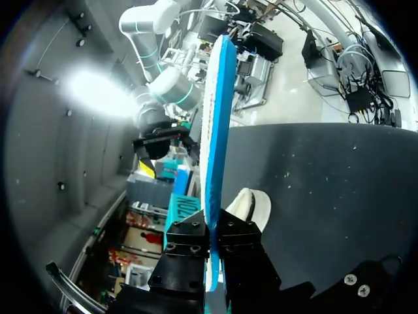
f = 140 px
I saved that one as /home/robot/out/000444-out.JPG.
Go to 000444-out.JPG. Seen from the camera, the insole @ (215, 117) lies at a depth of 6.2 cm.
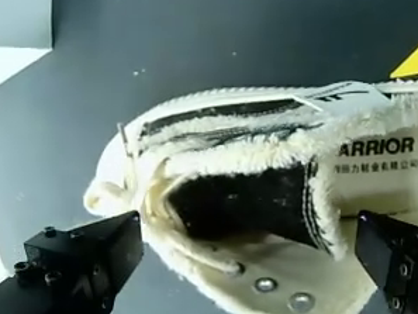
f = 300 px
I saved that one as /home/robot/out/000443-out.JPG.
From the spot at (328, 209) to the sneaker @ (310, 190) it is 1.0 cm.
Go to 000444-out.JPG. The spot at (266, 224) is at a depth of 24.8 cm.
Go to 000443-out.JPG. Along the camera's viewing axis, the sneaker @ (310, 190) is 10.4 cm out.
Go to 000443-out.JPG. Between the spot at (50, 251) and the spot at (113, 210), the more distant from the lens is the spot at (113, 210).
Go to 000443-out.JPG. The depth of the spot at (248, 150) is 9.2 cm.
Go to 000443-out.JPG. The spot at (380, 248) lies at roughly 8.0 cm from the camera.
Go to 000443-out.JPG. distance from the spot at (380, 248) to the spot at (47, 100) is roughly 33.0 cm
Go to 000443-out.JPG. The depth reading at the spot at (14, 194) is 38.6 cm.
